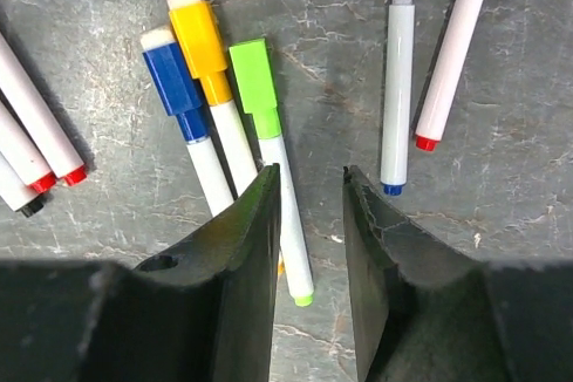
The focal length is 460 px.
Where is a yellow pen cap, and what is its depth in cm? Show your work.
Position in the image: (191, 13)
Endpoints: (182, 51), (220, 38)
Apparent span = √((220 - 182)² + (51 - 38)²) = 40 px
True span ≈ 1.3 cm
Depth = focal length × true span / apparent span = 460 × 1.3 / 40 = 14.9 cm
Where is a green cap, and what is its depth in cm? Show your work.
Position in the image: (251, 66)
Endpoints: (246, 43), (267, 139)
Apparent span = √((267 - 246)² + (139 - 43)²) = 98 px
True span ≈ 3.5 cm
Depth = focal length × true span / apparent span = 460 × 3.5 / 98 = 16.4 cm
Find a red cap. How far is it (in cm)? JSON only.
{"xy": [425, 144], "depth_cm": 17.1}
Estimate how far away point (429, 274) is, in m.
0.069
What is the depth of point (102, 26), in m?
0.161
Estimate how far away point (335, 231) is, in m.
0.187
